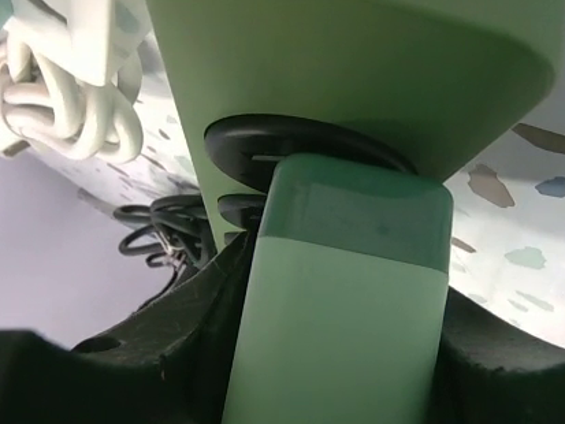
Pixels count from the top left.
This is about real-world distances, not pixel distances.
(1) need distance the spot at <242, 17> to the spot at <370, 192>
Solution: Around 3 centimetres, point to point.
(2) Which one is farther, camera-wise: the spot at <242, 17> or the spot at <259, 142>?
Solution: I think the spot at <259, 142>.
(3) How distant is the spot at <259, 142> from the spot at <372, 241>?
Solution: Around 2 centimetres, point to point.
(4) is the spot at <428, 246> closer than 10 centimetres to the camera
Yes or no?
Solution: Yes
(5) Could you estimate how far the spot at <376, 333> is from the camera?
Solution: 7 centimetres or so.
